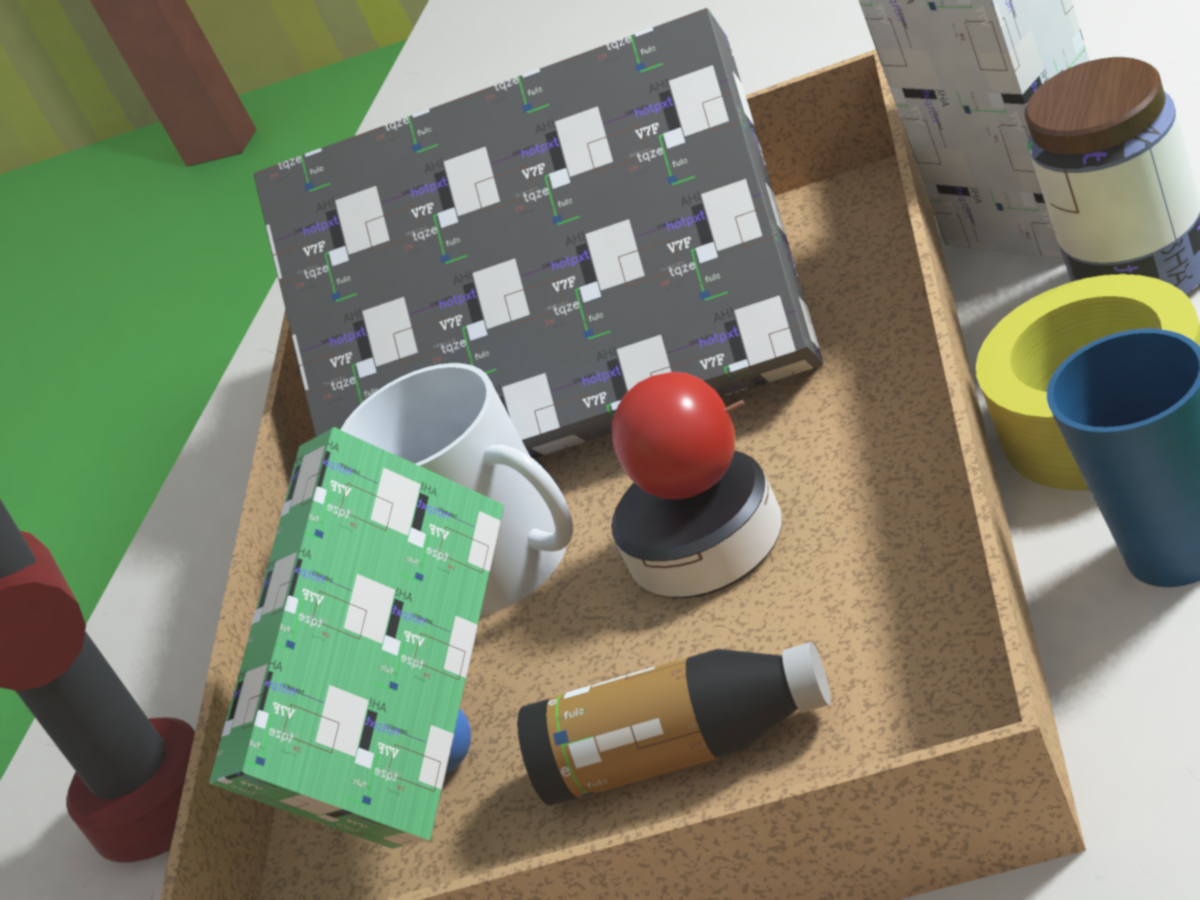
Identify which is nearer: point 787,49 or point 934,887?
point 934,887

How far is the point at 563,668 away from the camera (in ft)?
3.681

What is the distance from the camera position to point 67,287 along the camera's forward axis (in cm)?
360.2

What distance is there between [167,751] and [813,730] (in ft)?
1.140

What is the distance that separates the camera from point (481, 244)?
1.250m

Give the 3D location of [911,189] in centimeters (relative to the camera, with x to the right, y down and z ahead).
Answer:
(17.1, -14.3, 120.8)

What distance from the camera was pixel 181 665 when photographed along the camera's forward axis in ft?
4.133

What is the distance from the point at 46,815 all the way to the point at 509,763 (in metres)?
0.287

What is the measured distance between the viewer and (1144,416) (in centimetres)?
101.0

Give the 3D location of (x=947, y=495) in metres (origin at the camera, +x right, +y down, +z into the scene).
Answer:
(0.176, 0.023, 1.111)

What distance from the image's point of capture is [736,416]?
1234 millimetres

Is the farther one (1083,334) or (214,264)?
(214,264)

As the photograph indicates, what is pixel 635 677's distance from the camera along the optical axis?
3.345 ft

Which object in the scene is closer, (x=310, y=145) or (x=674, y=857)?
(x=674, y=857)

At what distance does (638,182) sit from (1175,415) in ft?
1.287

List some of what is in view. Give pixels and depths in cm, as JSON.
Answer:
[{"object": "jar", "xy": [1116, 172], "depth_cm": 111.1}, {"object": "box", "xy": [547, 241], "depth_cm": 123.9}]

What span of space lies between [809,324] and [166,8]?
2.591m

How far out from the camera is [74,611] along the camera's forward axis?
1060 mm
